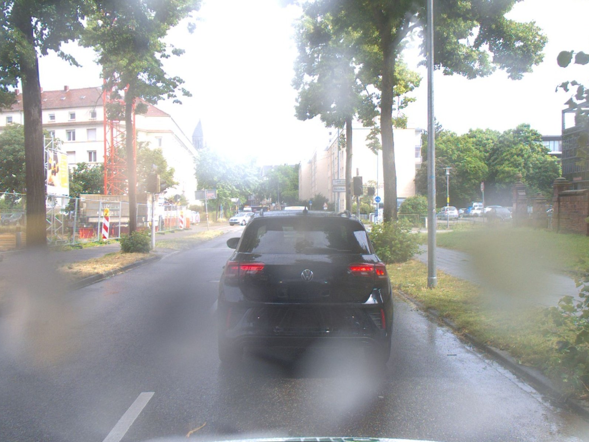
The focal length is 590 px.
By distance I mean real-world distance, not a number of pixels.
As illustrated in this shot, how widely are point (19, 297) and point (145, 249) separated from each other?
10683mm

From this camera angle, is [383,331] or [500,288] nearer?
[383,331]

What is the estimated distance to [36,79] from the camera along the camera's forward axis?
13.0 metres

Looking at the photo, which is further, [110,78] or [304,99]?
[304,99]

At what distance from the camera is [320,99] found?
96.6ft

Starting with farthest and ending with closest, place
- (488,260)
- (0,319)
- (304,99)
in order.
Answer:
(304,99)
(488,260)
(0,319)

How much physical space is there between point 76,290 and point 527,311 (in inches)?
357

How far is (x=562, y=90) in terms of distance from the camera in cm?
539

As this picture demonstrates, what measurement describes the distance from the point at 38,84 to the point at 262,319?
10037 mm

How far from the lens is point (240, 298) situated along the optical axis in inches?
216

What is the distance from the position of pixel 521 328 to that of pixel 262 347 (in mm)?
3650

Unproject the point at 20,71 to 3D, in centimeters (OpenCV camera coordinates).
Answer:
(-517, -269, 1125)

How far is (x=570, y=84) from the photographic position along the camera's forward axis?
5285mm

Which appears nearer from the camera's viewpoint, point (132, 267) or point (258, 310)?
point (258, 310)

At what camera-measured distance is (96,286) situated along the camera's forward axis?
13076 millimetres

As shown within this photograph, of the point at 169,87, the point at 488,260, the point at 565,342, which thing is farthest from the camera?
the point at 169,87

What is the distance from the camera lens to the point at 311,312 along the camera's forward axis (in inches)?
211

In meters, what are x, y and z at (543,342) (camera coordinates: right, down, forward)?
(2.66, 1.23, 6.32)

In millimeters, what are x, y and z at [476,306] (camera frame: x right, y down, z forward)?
(2877, 1282, 9383)

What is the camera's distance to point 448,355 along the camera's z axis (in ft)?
17.7

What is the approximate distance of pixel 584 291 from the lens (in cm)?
550

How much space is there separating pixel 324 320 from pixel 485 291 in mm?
6240

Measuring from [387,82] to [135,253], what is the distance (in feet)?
33.5
